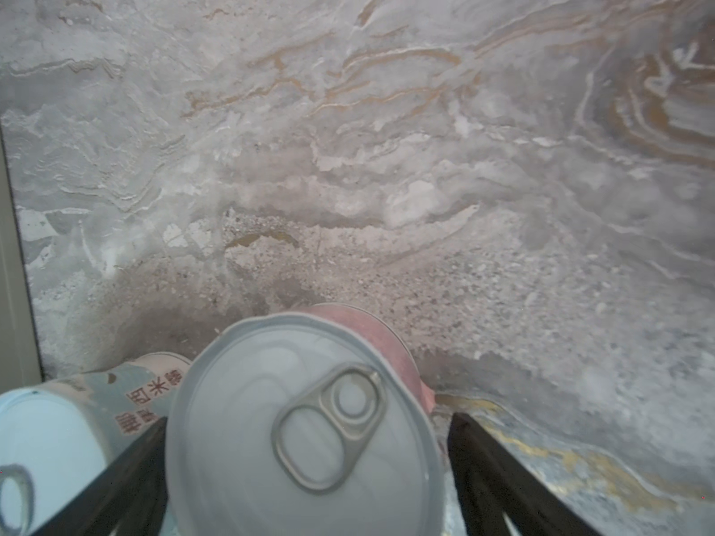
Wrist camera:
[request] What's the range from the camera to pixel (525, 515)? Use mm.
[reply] 71
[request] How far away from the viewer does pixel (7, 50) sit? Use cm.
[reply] 17.6
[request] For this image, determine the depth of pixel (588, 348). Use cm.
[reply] 12.8
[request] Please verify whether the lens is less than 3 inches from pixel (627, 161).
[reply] No.
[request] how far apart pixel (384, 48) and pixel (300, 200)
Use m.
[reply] 0.077
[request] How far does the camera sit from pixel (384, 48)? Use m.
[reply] 0.144
